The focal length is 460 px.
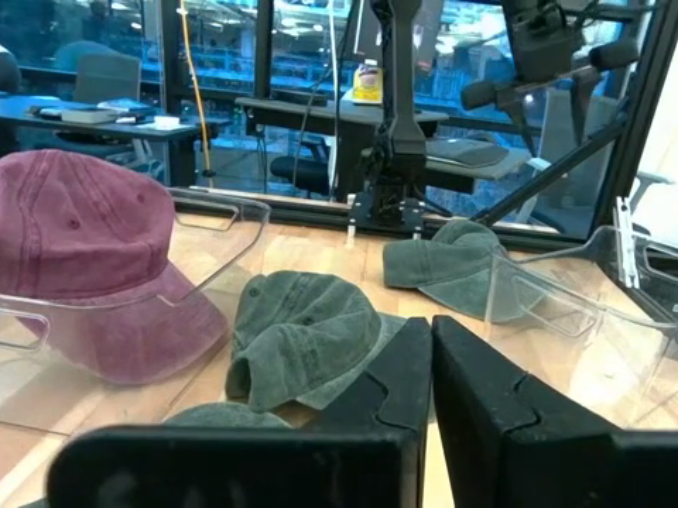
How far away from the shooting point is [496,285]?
0.408m

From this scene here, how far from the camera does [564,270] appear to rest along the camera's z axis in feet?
2.269

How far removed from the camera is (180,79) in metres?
2.326

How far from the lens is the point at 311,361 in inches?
12.60

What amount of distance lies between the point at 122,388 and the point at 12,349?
108 millimetres

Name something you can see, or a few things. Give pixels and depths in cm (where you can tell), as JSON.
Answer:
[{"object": "clear bin", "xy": [216, 288]}, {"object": "green hat", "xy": [305, 336], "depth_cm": 32.6}]

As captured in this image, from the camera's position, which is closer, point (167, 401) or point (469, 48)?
point (167, 401)

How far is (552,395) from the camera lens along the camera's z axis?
0.064m

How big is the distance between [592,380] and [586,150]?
43.7cm

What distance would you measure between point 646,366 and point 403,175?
1.559 feet

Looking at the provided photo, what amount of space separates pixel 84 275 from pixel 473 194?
2.860 feet

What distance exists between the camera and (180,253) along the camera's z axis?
611mm

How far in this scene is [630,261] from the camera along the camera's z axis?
60.2 cm

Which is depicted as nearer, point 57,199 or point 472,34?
point 57,199

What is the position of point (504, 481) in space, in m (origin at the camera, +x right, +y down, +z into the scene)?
(0.021, 0.029, 0.056)

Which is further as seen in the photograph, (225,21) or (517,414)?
(225,21)

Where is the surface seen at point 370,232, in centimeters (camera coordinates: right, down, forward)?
(5.4, -3.6, 75.6)

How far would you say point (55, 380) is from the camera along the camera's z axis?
363mm
